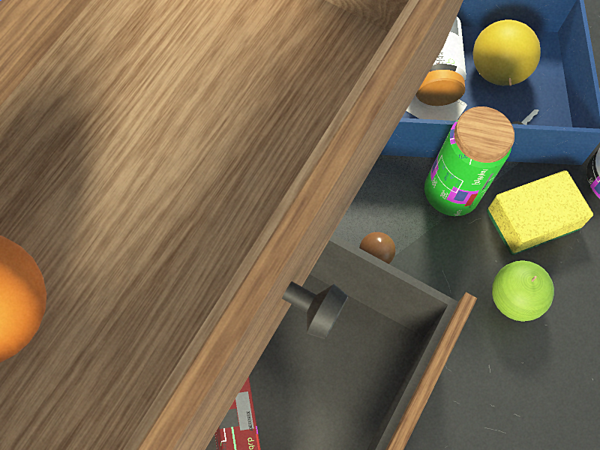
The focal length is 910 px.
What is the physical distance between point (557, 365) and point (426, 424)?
16.4 centimetres

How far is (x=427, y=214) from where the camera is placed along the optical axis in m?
1.048

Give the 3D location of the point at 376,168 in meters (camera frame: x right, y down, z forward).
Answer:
(0.090, -0.066, 1.067)

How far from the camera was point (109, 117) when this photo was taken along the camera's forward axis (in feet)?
1.804

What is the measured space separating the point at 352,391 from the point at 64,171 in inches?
19.16

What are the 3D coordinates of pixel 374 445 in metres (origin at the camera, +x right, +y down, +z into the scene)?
(0.069, 0.204, 0.839)

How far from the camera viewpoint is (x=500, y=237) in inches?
41.19

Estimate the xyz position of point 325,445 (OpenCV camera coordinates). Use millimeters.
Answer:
(25, 219, 904)

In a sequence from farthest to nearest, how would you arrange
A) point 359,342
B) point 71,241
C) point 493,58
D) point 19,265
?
1. point 493,58
2. point 359,342
3. point 71,241
4. point 19,265

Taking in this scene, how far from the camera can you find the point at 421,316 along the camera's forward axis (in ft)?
3.047

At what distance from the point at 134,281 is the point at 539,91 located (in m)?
0.768

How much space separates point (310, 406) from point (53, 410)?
47.7 centimetres

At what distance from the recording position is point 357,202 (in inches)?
41.12

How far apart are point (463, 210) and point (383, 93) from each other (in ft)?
2.034

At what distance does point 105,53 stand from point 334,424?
48.8 cm

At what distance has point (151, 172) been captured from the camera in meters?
0.537

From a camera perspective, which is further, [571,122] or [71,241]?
[571,122]

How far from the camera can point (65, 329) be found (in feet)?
1.610

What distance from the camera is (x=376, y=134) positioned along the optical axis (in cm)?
47.3

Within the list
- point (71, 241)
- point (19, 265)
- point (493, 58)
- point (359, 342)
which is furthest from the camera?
point (493, 58)

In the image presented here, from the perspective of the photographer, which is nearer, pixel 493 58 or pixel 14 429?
pixel 14 429

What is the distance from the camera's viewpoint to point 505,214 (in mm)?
1018

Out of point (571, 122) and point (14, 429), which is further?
point (571, 122)
